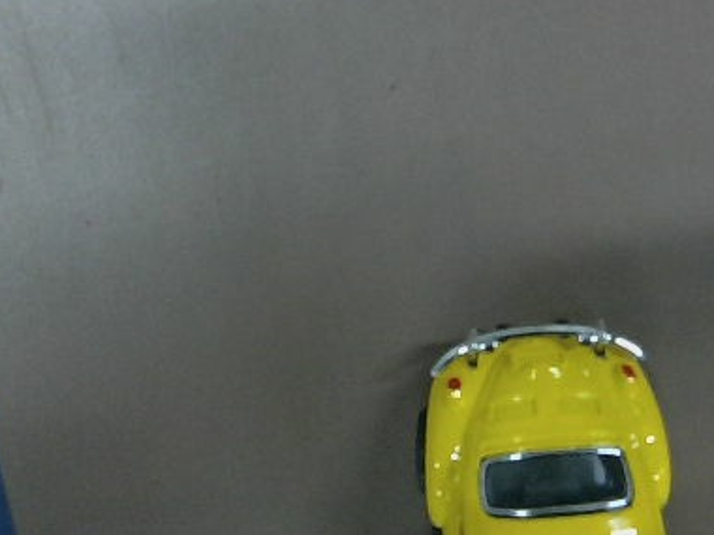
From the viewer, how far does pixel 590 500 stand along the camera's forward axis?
147mm

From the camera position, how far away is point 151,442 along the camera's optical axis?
189mm

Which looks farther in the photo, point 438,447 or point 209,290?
point 209,290

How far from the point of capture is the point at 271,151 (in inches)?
7.00

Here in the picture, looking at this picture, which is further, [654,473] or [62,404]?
[62,404]

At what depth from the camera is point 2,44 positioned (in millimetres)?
180

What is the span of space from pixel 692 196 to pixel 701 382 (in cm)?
3.9

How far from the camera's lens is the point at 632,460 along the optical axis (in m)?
0.150

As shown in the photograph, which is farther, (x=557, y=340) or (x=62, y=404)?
(x=62, y=404)

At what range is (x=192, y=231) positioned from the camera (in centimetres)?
18.2

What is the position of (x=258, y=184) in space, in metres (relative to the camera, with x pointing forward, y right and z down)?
(0.179, -0.020, -0.017)

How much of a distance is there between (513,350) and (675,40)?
6.9 cm

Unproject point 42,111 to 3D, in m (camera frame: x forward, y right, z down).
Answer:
(0.181, -0.063, -0.031)

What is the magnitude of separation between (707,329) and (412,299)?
0.061 m

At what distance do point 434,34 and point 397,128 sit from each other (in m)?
0.020

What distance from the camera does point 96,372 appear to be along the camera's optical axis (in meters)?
0.188

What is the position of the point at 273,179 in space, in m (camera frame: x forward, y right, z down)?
(0.179, -0.017, -0.018)

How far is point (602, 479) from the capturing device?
148mm

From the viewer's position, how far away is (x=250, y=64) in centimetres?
17.6

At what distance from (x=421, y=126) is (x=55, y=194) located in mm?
76
